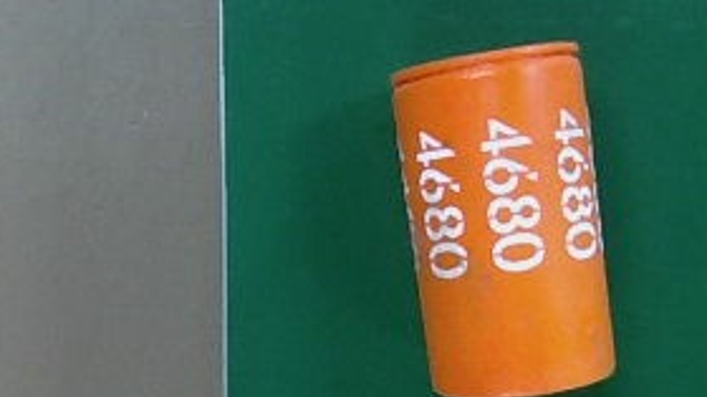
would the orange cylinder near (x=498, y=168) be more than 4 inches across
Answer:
Nope.
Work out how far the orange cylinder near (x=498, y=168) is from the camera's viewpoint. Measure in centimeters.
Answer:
Roughly 27.4 centimeters from the viewpoint.
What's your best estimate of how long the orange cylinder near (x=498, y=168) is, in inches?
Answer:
I make the orange cylinder near (x=498, y=168) about 3.2 inches.
